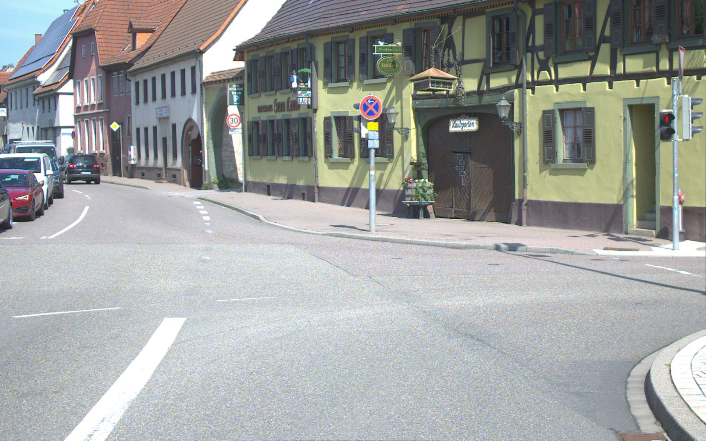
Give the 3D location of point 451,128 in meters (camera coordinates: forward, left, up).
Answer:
(38.01, -3.03, 2.63)

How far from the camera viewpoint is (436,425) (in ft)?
27.3

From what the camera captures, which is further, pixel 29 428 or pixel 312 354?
pixel 312 354

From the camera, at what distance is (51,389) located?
31.9 feet

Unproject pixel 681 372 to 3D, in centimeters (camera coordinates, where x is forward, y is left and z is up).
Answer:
(990, -260, -123)

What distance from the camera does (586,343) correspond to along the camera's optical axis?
12.5 metres

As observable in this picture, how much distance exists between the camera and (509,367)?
10959mm

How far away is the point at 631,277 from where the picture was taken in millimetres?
20385

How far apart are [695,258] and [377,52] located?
56.3ft

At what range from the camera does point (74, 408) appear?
8.75 metres

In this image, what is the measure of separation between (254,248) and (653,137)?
10.3 meters

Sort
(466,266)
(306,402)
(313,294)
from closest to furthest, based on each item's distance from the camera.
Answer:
(306,402), (313,294), (466,266)

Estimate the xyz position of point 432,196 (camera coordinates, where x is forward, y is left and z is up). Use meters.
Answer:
(37.08, -2.42, 0.59)

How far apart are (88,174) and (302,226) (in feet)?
114

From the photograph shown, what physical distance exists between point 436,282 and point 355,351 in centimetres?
772

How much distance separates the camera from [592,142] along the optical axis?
31836mm

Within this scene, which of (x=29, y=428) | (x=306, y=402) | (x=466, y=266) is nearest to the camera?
(x=29, y=428)

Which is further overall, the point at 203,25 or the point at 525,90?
the point at 203,25

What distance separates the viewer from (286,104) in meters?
48.1

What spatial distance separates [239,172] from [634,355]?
46579mm

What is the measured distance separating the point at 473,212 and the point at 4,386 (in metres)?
27.7

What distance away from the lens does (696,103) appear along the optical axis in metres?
28.8

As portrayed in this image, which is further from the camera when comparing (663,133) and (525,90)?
(525,90)
